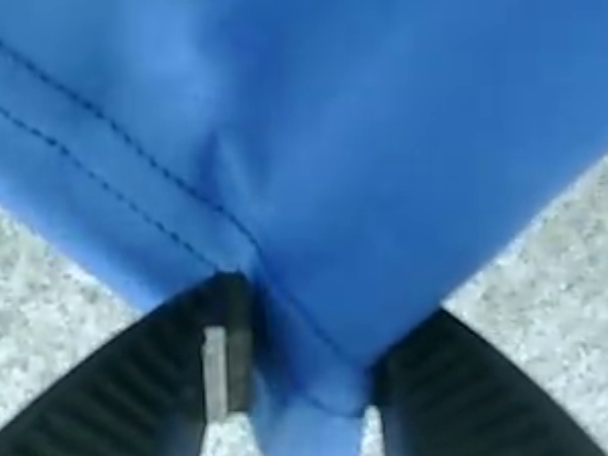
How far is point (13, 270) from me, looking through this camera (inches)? 6.0 inches
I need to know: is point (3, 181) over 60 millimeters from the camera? Yes
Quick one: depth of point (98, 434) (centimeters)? 9.9 centimeters
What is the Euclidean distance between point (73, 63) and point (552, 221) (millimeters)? 96 millimeters
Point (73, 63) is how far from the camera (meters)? 0.123 meters
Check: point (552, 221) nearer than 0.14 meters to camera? No
